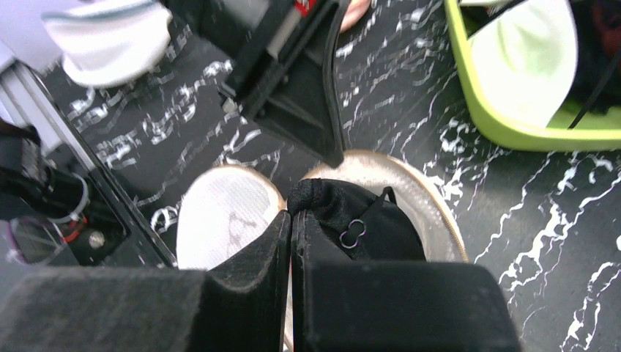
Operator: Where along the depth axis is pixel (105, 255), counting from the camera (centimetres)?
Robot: Pixel (105, 255) sits about 39.1 centimetres away.
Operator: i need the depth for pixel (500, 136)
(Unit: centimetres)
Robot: Approximately 31.4 centimetres.
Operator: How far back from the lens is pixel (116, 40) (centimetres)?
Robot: Estimated at 43.8 centimetres.
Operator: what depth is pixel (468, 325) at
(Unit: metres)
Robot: 0.030 metres or so.
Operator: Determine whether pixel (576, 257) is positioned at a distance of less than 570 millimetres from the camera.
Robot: yes
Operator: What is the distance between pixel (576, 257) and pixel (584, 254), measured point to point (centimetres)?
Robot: I get 0.8 centimetres.
